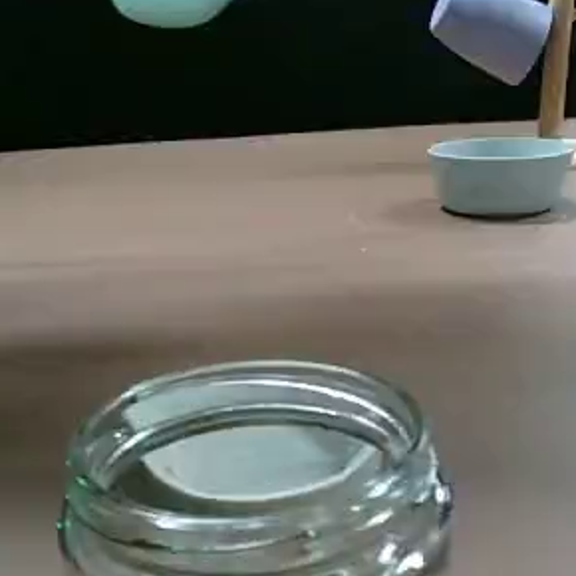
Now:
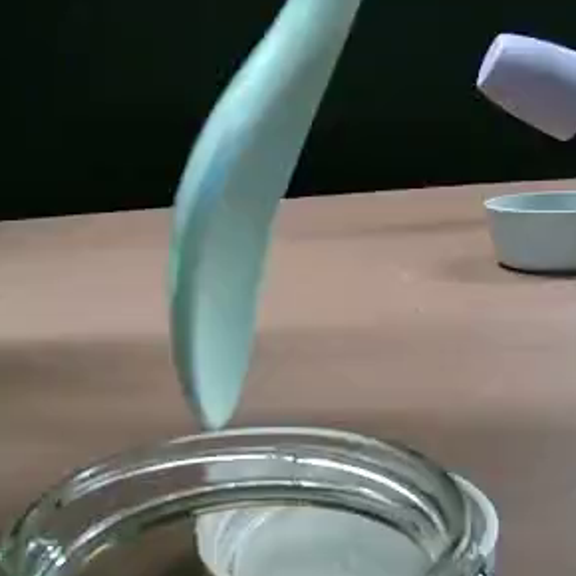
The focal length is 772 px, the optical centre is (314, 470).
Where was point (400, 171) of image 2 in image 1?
[360, 111]
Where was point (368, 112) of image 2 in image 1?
[329, 49]
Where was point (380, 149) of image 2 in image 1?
[341, 88]
